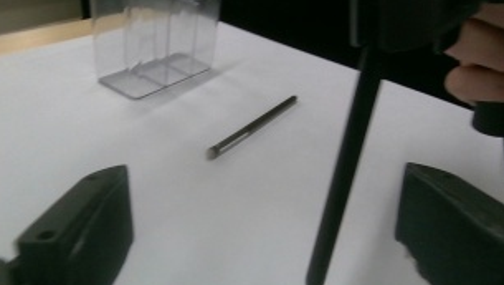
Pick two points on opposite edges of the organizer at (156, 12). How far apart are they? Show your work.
Actual size ≈ 12.9 cm
Opposite edges: (93, 36), (215, 27)
Apparent size = √((215 − 93)² + (36 − 27)²) = 122 px
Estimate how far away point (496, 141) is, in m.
0.394
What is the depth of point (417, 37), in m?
0.093
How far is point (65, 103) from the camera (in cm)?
32.2
